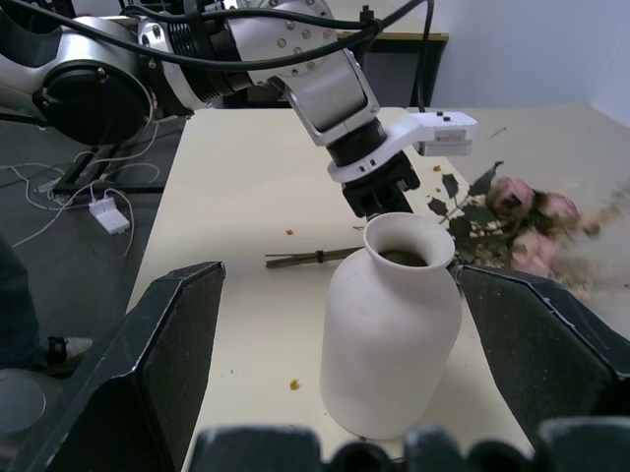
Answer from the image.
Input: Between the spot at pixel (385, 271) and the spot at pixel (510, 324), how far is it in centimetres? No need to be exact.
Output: 12 centimetres
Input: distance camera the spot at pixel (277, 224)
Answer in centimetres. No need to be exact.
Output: 44 centimetres
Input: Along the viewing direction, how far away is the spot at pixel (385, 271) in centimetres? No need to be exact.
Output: 20 centimetres
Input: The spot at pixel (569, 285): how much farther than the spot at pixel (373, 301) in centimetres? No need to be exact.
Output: 18 centimetres
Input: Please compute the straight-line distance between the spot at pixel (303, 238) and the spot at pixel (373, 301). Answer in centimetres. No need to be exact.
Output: 22 centimetres
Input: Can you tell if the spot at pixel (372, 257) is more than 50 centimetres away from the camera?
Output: no
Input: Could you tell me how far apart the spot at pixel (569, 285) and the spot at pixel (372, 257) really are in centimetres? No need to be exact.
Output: 30 centimetres
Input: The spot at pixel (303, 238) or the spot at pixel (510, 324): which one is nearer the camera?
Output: the spot at pixel (510, 324)
